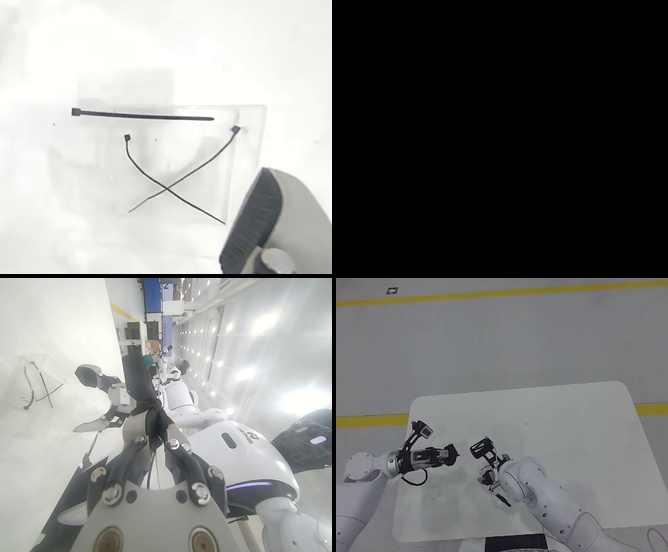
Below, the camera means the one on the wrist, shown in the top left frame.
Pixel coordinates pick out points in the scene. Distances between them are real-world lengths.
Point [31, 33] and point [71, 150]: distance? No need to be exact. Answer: 91 mm
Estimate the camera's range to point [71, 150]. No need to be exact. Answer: 201 mm
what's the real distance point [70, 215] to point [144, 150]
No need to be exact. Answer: 82 mm
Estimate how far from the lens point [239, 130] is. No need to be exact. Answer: 199 mm
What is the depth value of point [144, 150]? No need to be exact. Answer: 201 mm
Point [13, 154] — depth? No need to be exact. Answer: 201 mm
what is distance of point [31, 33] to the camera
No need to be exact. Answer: 191 mm
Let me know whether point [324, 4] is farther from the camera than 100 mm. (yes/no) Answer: yes
